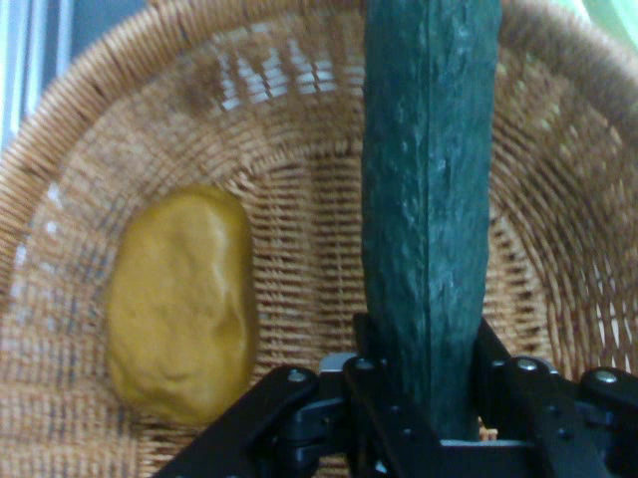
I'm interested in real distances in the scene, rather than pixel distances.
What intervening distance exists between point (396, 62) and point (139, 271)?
13.0cm

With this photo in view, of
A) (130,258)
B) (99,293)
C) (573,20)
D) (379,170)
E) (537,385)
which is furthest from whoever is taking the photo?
(99,293)

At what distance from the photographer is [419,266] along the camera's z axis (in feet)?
0.49

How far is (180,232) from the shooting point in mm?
226

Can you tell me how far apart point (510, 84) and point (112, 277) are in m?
0.17

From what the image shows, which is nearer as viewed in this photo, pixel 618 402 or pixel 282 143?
pixel 618 402

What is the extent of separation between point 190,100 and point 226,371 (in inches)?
4.67

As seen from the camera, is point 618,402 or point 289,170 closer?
point 618,402

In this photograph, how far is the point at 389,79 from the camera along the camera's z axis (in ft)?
0.48

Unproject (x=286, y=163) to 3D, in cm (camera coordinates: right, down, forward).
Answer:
(-1.6, -3.5, 28.2)

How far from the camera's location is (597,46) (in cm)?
20.0

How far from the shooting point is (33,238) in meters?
0.24

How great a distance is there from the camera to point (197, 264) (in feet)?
0.73

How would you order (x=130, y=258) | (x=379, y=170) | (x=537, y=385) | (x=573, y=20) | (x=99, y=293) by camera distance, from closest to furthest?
1. (x=537, y=385)
2. (x=379, y=170)
3. (x=573, y=20)
4. (x=130, y=258)
5. (x=99, y=293)

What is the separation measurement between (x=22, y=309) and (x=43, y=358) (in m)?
0.02

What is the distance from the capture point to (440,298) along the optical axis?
0.15 meters

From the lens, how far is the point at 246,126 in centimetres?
27.9

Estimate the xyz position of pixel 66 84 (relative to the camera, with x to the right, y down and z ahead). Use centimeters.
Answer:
(-9.5, -5.8, 22.9)

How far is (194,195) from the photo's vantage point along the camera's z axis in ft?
0.76

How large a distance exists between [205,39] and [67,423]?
168 millimetres

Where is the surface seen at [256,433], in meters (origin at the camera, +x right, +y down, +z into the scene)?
(-0.012, 0.036, 0.112)

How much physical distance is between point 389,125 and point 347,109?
0.429ft

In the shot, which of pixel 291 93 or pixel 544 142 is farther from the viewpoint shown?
pixel 291 93
